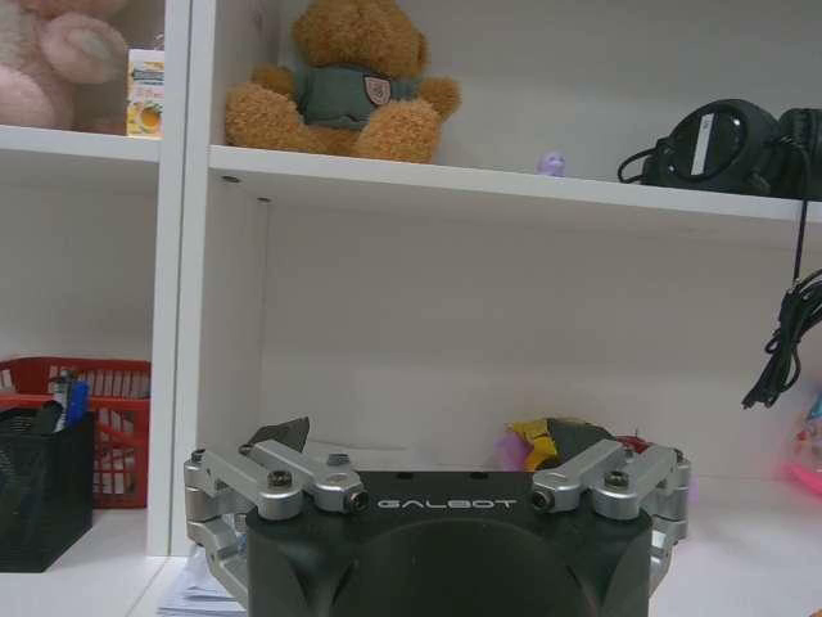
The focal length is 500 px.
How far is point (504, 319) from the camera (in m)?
0.666
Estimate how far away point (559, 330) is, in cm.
67.2
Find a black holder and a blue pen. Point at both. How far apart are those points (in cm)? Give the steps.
Black holder: pixel (45, 495), depth: about 38.5 cm
Blue pen: pixel (75, 396), depth: about 42.4 cm
Offset across the image: about 7.0 cm
Depth offset = 42.4 - 38.5 = 3.9 cm
Straight-line distance = sqrt(offset across the image^2 + depth offset^2) = sqrt(7.0^2 + 3.9^2) = 8.0 cm
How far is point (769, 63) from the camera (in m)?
0.660
